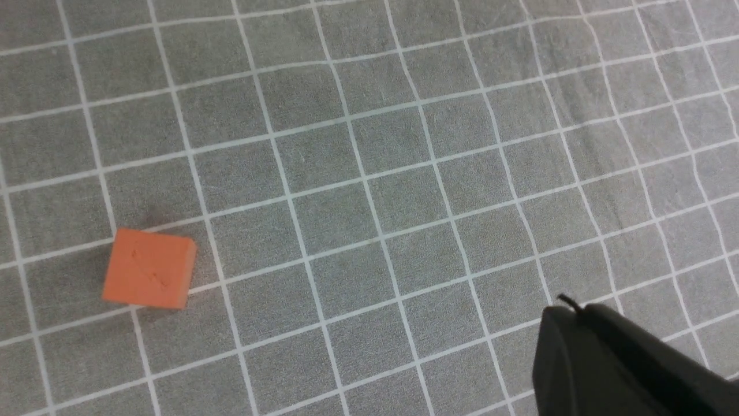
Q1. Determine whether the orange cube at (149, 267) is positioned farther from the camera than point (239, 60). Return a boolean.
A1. false

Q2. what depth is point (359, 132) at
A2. Around 33.4 cm.

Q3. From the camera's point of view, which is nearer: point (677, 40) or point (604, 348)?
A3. Point (604, 348) is closer to the camera.

